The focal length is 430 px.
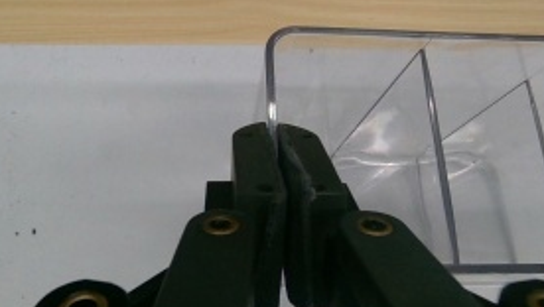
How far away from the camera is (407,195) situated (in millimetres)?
207

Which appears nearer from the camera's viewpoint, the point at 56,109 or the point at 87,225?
the point at 87,225

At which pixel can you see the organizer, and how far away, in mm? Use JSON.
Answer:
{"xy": [464, 148], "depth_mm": 220}

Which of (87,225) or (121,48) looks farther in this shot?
(121,48)

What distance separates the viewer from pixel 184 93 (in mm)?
219

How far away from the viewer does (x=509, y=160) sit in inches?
8.85

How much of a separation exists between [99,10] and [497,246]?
0.25m

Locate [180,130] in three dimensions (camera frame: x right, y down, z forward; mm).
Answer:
(-46, -11, 210)

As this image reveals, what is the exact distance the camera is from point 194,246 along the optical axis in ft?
0.23

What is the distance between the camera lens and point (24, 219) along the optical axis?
0.602 feet

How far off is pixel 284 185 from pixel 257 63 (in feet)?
0.50

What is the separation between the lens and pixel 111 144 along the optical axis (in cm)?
20.3

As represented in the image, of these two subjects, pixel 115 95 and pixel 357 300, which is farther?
pixel 115 95

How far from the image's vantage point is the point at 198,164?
0.671ft

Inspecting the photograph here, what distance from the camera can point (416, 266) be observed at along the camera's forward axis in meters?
0.07

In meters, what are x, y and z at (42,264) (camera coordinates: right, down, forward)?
(-0.099, 0.048, 0.177)

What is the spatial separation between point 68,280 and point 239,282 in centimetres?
14.5

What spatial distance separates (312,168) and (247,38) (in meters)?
0.18
